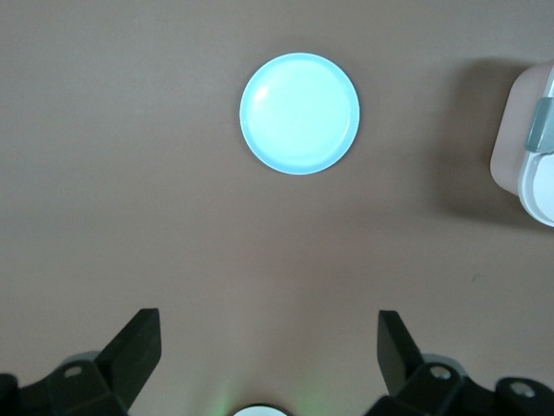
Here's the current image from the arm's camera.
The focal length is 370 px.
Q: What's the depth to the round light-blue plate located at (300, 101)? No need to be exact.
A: About 58 cm.
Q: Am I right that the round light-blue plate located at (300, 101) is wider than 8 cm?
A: Yes.
